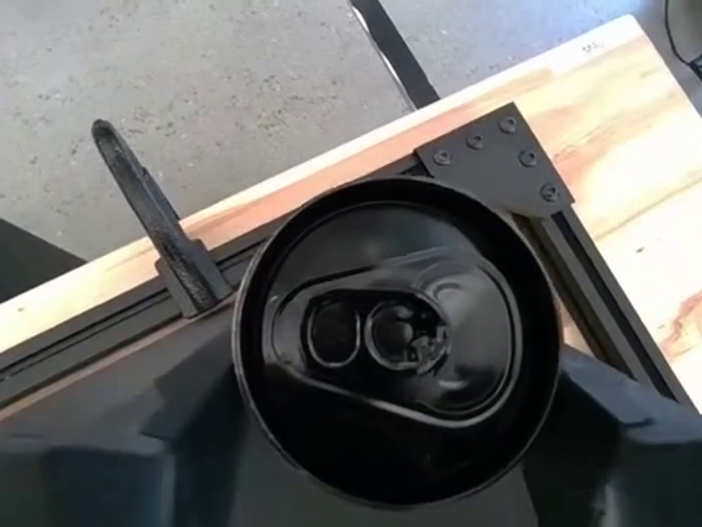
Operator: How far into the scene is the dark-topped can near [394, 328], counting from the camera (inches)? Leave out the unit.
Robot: 3.3
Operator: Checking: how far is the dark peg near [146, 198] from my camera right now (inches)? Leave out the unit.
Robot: 7.4
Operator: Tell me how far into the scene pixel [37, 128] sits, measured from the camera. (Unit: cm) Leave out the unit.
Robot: 103.8
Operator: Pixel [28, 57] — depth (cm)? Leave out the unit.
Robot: 106.5
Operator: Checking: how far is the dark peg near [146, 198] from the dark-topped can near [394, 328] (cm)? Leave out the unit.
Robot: 14.3
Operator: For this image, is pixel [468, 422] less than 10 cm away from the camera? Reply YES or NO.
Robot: YES.
